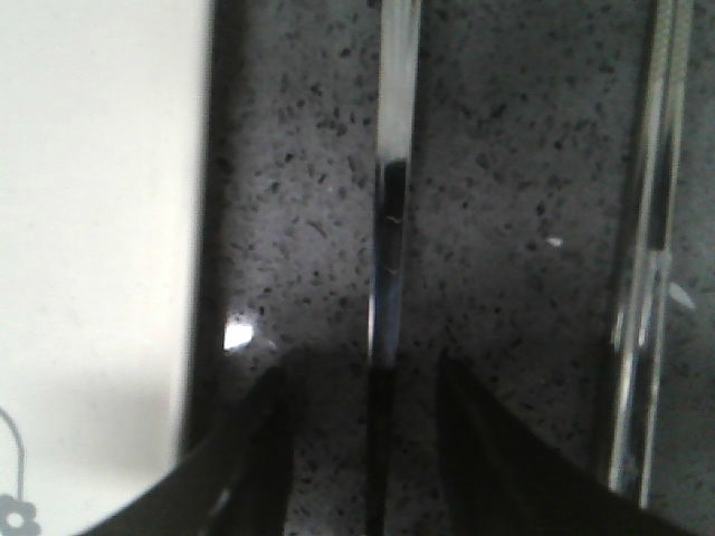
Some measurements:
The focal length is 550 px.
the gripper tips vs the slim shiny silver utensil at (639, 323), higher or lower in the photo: Lower
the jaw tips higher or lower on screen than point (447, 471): Higher
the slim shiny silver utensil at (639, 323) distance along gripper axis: 13 millimetres
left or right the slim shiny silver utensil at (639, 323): Right
